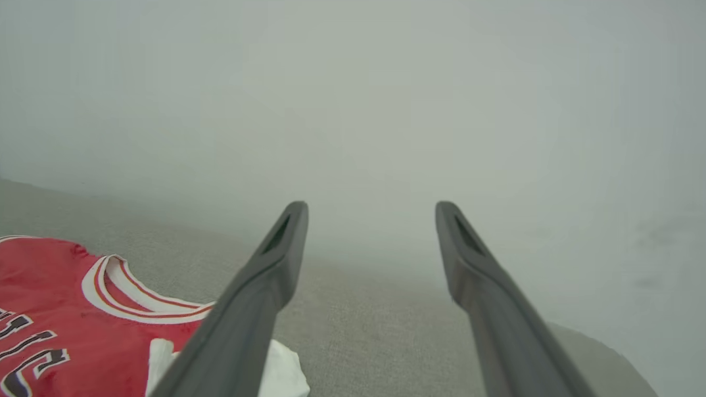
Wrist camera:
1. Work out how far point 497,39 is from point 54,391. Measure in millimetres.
581 mm.
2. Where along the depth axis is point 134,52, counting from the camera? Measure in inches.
22.9 in.
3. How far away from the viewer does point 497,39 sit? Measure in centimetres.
45.1 cm.
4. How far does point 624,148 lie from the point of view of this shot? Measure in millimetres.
457 mm.
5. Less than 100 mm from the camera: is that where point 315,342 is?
Nope.
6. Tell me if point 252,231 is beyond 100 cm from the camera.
Nope.
